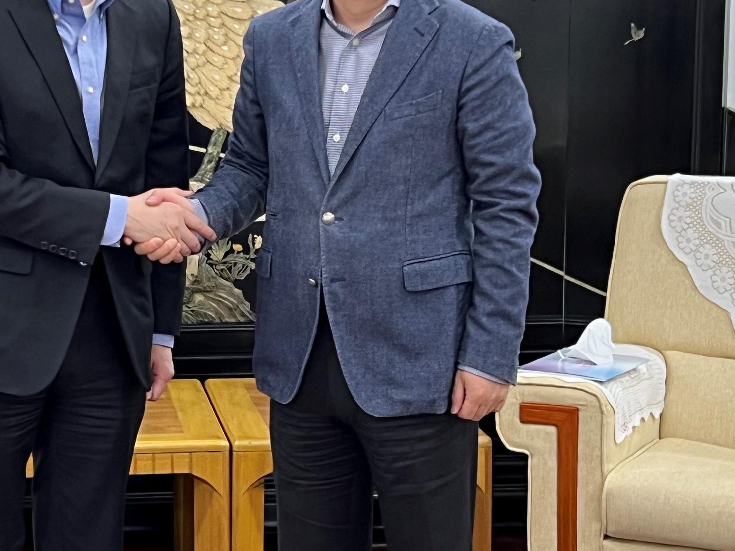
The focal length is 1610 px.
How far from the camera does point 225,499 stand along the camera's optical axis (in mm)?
3582

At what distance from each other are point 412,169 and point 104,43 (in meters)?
0.53

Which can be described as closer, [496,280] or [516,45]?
[496,280]

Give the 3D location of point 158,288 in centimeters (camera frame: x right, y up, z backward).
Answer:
(-35, -2, -266)

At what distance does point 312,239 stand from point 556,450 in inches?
52.3

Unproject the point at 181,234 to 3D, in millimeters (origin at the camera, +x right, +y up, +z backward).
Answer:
(-283, 62, -2434)

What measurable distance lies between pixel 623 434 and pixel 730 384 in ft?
1.39

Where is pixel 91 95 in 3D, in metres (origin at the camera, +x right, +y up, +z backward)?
(-0.43, 0.28, -2.47)

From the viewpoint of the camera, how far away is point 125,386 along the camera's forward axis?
2.55 meters

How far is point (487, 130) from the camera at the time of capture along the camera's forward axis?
2388 millimetres

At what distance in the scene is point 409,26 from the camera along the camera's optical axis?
7.90ft

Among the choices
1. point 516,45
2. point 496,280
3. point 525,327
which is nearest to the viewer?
point 496,280

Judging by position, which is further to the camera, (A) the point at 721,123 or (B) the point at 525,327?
(A) the point at 721,123

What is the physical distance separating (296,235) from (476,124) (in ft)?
1.04

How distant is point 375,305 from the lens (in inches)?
94.2

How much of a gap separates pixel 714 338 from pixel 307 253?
6.03 feet

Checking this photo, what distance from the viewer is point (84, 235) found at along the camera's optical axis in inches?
93.2

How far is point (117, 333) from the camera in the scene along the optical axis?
8.25 ft

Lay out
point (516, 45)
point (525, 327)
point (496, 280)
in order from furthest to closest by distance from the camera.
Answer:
point (516, 45)
point (525, 327)
point (496, 280)

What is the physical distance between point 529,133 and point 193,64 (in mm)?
2091

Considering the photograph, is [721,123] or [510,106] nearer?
[510,106]

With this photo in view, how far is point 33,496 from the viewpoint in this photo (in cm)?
294

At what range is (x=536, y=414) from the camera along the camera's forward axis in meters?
3.59
